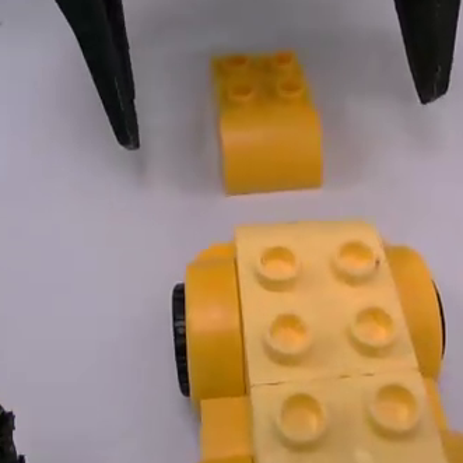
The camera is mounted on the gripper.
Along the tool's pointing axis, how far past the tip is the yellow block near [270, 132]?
100 millimetres.

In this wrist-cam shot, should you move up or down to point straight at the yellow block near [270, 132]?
Up.

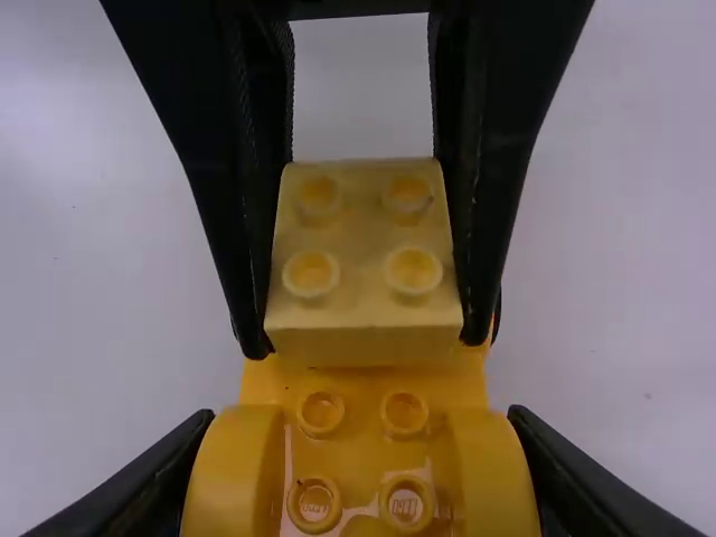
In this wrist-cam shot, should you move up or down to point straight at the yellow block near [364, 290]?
Up.

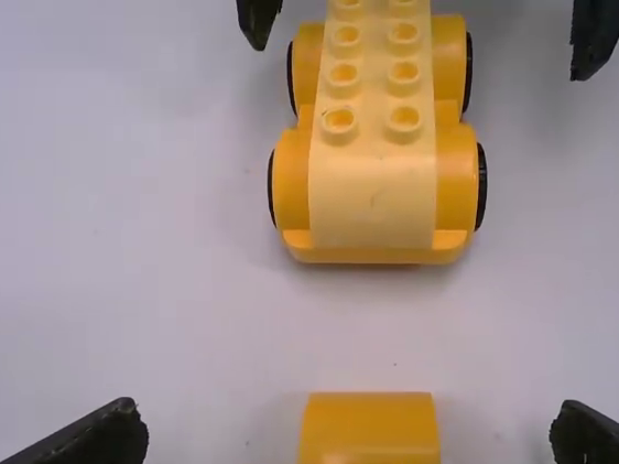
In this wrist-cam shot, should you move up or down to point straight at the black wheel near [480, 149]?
Up.

